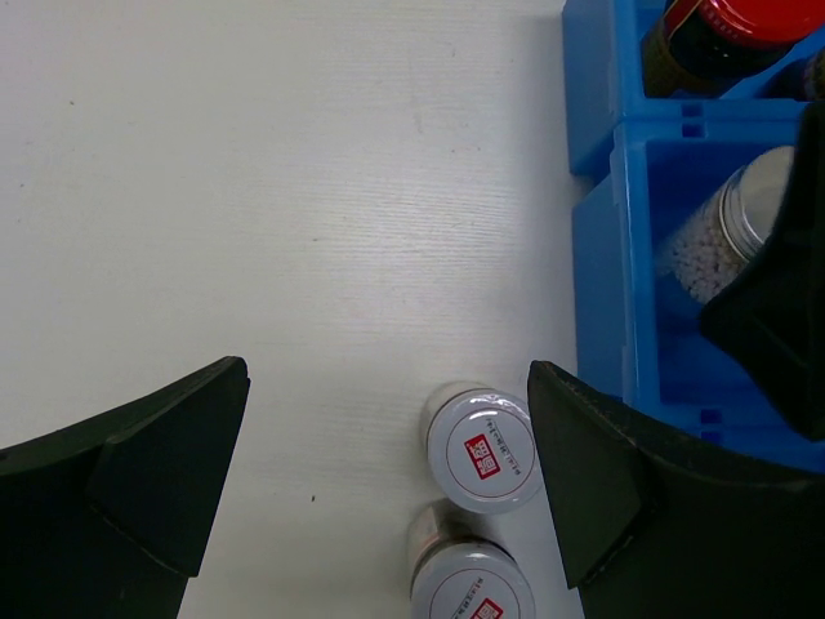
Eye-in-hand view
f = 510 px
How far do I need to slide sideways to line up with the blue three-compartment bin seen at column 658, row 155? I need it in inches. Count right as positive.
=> 5.5
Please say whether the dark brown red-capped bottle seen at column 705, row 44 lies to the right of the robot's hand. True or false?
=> True
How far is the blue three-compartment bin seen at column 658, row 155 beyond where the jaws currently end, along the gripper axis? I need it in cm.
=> 15.3
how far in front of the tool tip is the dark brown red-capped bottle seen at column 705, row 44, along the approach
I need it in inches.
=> 7.0
